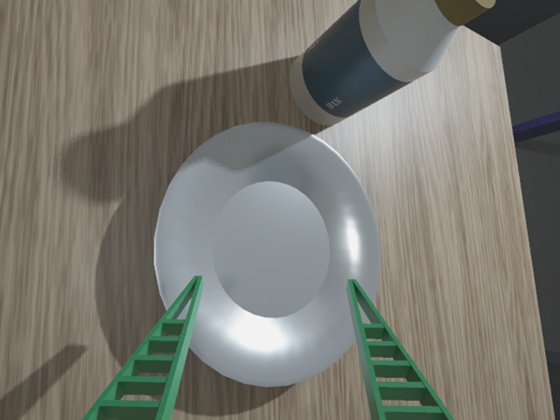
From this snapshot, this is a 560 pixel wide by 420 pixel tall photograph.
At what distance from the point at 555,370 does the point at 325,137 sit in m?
1.689

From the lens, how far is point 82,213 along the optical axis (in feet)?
0.496

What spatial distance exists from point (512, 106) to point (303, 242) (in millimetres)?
2413

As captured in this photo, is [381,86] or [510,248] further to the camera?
[510,248]

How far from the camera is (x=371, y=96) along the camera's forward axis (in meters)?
0.196

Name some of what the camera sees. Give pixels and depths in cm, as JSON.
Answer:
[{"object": "bottle", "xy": [375, 53], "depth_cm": 16.9}, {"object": "plate", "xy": [268, 252], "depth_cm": 19.3}]

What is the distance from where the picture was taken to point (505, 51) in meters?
2.118

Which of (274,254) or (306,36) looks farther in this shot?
(306,36)

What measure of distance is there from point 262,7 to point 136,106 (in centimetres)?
11.5

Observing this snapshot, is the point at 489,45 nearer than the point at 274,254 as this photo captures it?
No

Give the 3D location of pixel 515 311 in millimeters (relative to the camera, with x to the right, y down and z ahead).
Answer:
(233, 101, 331)

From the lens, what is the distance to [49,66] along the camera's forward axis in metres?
0.153

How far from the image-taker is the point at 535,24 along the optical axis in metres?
1.390

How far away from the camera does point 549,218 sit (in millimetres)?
2092

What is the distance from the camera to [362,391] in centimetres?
21.8

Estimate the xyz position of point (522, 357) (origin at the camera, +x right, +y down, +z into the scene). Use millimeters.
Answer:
(236, 143, 325)

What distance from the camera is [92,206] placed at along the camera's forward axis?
6.05 inches

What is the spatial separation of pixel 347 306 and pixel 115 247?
135 mm
